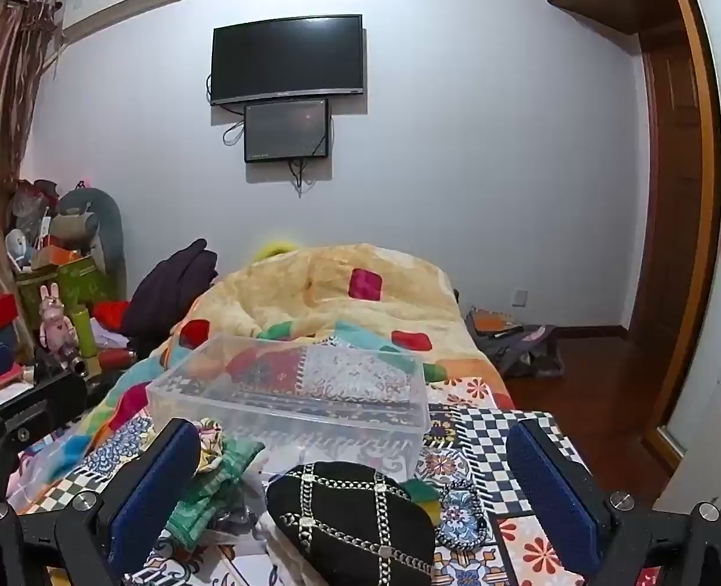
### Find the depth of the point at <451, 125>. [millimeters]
1565mm

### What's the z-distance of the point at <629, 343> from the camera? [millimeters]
1787mm

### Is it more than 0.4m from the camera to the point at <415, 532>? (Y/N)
N

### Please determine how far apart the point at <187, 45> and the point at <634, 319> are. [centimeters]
292.6cm

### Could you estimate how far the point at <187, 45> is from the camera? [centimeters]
137.1cm

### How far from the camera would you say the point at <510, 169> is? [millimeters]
1631mm

